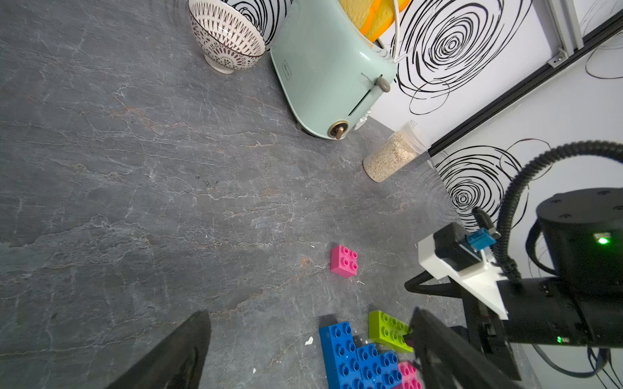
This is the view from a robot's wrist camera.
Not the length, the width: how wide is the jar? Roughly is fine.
2 in.
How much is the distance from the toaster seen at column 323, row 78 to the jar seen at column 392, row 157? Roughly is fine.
8 in.
